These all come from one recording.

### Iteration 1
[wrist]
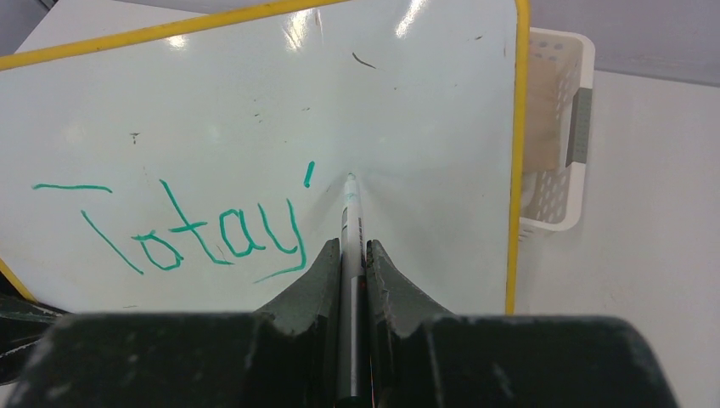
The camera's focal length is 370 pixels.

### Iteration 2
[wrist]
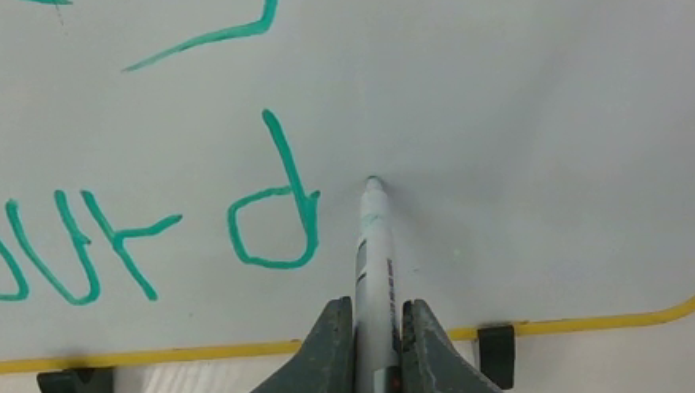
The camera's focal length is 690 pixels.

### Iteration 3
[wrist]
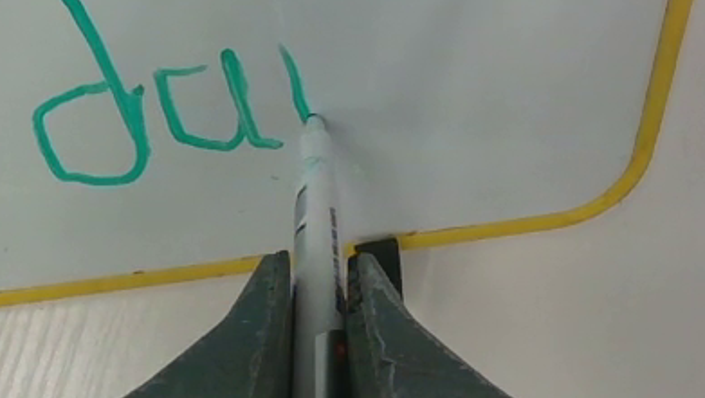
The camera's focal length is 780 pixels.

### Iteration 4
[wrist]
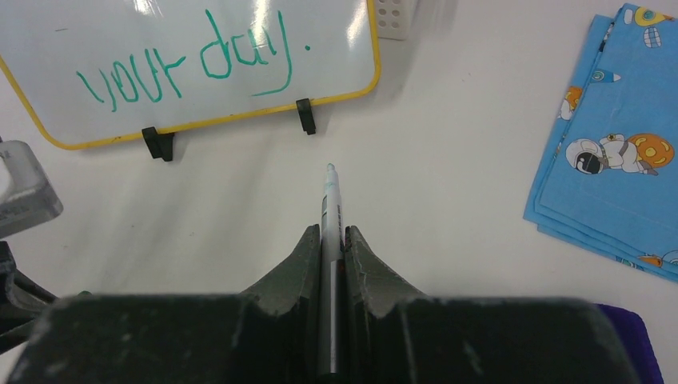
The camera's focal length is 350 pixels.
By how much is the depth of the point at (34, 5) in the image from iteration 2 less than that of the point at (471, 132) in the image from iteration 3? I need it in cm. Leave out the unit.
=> 3.8
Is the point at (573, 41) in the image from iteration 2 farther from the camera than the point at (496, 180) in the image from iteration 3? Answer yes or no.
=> No.
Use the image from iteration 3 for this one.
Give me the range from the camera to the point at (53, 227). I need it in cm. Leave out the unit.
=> 21.7
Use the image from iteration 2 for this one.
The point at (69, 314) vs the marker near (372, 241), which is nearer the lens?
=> marker near (372, 241)
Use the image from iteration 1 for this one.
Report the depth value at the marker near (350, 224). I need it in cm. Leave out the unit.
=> 15.3
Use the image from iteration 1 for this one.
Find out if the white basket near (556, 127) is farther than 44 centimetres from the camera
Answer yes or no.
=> No.
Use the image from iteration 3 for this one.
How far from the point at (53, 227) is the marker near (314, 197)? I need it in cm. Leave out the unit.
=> 9.3
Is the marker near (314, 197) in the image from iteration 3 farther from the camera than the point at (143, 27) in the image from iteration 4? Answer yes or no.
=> No.
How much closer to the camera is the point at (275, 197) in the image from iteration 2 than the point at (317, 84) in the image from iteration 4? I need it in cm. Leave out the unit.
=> 12.5
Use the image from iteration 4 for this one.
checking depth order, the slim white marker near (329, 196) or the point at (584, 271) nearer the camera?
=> slim white marker near (329, 196)
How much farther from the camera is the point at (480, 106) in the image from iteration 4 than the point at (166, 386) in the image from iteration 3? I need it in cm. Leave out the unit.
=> 27.4
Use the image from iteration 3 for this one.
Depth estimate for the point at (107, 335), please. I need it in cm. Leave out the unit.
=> 25.8
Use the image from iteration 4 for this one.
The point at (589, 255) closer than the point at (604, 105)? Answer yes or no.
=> Yes.
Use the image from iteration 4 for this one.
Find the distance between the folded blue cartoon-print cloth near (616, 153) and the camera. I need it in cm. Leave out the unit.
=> 31.3
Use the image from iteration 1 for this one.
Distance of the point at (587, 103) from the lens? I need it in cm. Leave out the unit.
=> 31.9
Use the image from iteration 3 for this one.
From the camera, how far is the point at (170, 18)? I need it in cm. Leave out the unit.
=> 17.7
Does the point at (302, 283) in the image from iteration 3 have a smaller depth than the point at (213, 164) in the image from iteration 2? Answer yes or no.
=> Yes.
